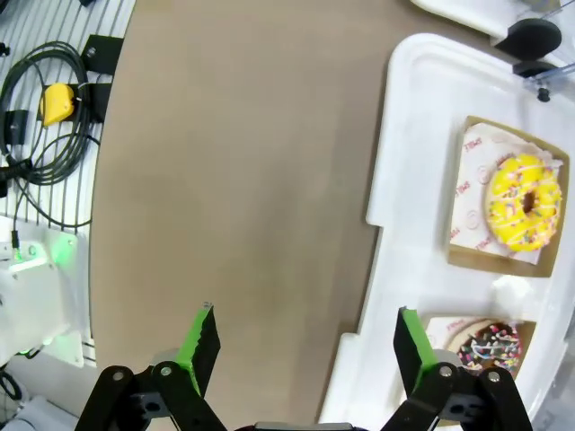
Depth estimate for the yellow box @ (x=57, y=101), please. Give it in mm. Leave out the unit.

372

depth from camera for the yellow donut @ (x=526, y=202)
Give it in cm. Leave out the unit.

25.9

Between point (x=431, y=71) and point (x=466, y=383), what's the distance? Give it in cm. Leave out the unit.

27.4

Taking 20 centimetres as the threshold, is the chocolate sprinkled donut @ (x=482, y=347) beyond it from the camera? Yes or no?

Yes

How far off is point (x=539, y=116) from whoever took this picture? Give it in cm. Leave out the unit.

27.0

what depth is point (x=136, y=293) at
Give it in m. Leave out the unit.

0.291

